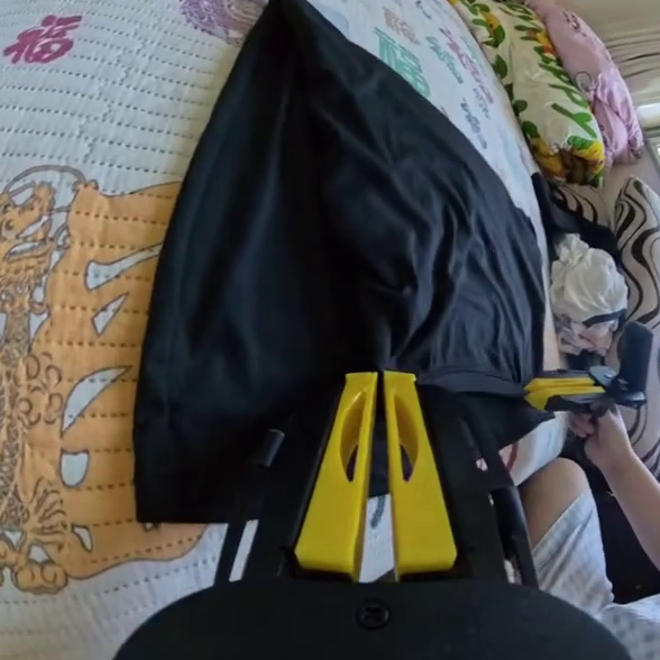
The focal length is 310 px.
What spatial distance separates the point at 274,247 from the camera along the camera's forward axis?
0.159 meters

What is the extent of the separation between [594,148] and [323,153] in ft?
3.833

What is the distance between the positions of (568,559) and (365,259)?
0.537 meters

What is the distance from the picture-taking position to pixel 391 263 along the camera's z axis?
18.2 cm

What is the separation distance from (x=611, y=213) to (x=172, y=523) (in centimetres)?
139.1

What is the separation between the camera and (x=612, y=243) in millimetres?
673

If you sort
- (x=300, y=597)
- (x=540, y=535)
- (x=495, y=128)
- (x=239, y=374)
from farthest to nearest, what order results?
(x=495, y=128), (x=540, y=535), (x=239, y=374), (x=300, y=597)

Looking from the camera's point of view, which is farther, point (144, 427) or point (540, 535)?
point (540, 535)

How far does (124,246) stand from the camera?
12.0cm

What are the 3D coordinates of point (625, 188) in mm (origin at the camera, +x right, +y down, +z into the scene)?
(1012, -557, 739)

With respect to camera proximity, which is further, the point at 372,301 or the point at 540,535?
the point at 540,535

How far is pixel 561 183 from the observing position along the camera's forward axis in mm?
928

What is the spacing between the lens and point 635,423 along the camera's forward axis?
1.567 ft

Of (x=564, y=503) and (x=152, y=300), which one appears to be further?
(x=564, y=503)

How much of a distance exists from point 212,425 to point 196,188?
10.9cm

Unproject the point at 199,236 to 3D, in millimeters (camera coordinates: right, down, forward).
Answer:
(-60, -43, 138)

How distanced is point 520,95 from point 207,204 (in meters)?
1.193

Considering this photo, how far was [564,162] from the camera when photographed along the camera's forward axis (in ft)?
2.860

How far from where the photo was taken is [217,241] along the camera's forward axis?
0.466 feet

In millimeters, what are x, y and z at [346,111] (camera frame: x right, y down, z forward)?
(6, -155, 197)

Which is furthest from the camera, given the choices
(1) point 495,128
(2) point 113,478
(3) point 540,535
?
(1) point 495,128

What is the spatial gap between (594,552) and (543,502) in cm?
13.5

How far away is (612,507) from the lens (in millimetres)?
473
